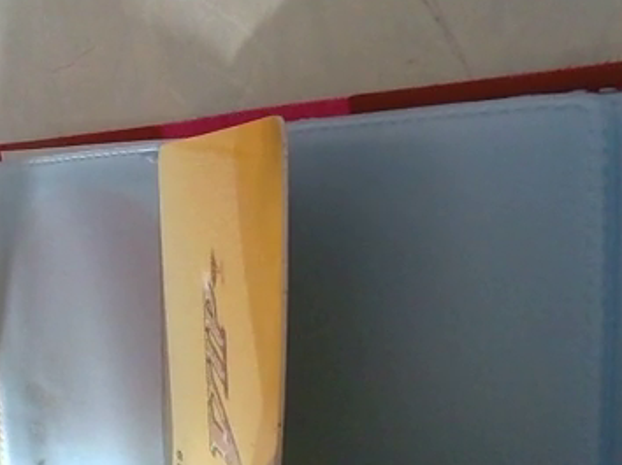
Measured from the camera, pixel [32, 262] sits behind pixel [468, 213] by four centimetres.
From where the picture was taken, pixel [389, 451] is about ten centimetres away.
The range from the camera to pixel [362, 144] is eleven centimetres.
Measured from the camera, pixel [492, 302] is ten centimetres away.
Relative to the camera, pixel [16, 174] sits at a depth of fourteen centimetres.
